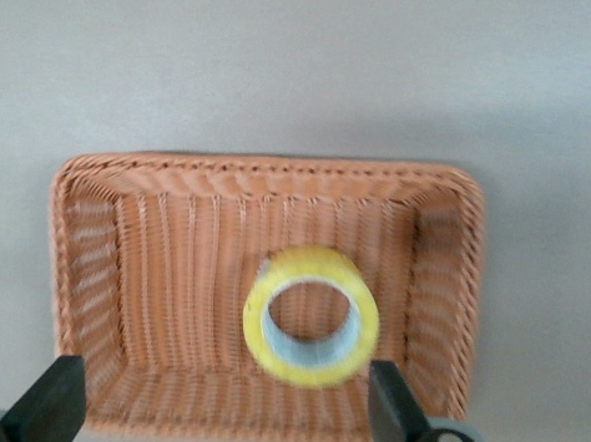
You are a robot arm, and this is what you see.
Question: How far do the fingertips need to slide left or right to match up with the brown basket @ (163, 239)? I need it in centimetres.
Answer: Approximately 7.7 centimetres left.

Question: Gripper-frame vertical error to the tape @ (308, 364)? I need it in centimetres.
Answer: Move the gripper 9.7 centimetres down.

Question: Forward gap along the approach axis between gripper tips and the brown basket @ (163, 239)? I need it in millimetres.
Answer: Approx. 282 millimetres.

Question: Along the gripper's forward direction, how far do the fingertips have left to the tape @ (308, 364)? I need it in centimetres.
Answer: The tape @ (308, 364) is 24.3 centimetres ahead.

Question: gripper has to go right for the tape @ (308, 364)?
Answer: Yes.

